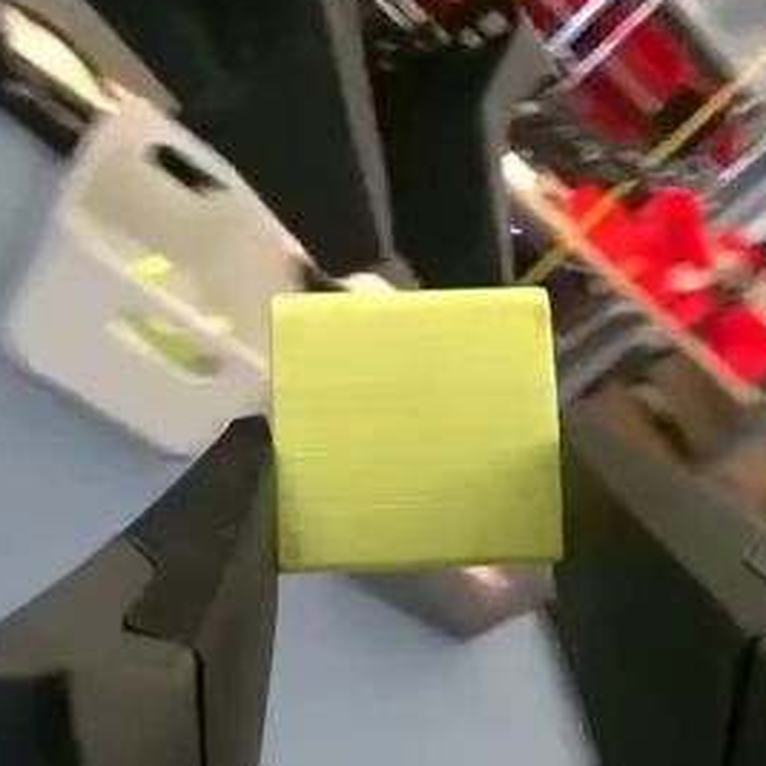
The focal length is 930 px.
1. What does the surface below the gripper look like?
It is a plain, pale blue-grey surface.
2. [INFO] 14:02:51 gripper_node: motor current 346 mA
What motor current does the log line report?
The log line reports a motor current of 346 mA.
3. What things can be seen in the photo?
Yellow-green block, white bin, gripper jaws, blurry red items
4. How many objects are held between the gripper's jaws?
One object is held between the jaws.
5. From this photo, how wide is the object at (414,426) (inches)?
Around 1.3 inches, I'd say.
